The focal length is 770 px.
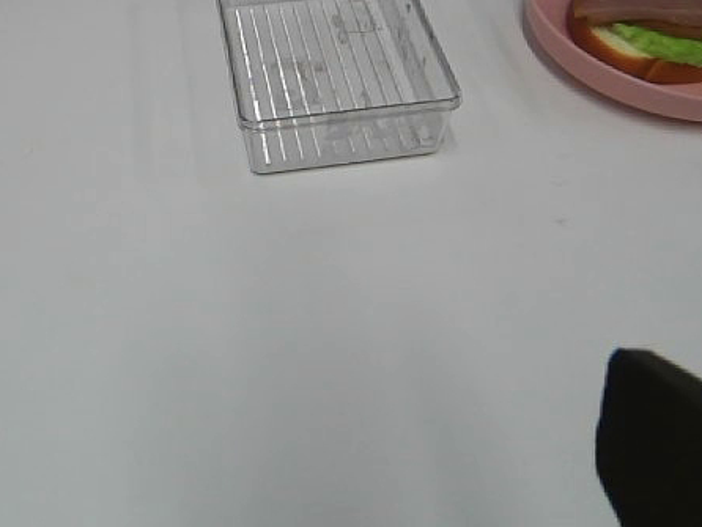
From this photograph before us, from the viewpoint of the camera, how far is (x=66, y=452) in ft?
1.189

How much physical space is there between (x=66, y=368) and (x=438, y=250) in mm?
210

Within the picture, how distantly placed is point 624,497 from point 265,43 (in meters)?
0.481

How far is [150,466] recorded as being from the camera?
36.2 centimetres

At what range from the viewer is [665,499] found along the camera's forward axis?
0.110 meters

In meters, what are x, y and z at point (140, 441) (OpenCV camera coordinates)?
(-0.099, 0.084, 0.368)

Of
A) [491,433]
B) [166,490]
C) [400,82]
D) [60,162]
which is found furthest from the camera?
[400,82]

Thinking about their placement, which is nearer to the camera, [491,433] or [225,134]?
[491,433]

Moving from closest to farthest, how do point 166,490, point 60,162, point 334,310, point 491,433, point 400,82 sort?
point 166,490 → point 491,433 → point 334,310 → point 60,162 → point 400,82

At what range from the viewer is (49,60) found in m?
0.523

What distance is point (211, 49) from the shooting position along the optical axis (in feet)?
1.775

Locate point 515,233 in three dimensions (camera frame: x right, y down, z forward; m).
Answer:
(0.095, -0.018, 0.459)

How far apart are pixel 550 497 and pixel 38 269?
0.284 meters

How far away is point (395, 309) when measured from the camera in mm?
422

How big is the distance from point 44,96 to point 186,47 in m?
0.104

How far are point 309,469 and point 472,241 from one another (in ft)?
0.541

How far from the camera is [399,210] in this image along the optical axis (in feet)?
1.525

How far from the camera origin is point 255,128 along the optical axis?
44.1 cm

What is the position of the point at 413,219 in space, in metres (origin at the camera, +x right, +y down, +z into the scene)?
(0.037, -0.026, 0.460)

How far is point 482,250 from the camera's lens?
0.450 m

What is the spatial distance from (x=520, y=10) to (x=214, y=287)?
334 millimetres

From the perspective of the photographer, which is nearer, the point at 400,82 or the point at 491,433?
the point at 491,433

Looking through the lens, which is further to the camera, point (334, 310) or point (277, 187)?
point (277, 187)
